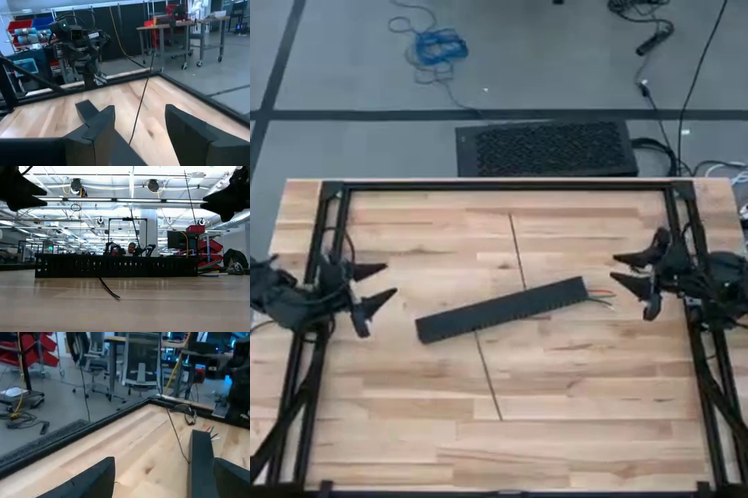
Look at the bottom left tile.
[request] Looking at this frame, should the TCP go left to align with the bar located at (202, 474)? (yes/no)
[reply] no
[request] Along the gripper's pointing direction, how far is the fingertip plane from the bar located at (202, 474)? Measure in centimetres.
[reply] Estimated 21.2 centimetres.
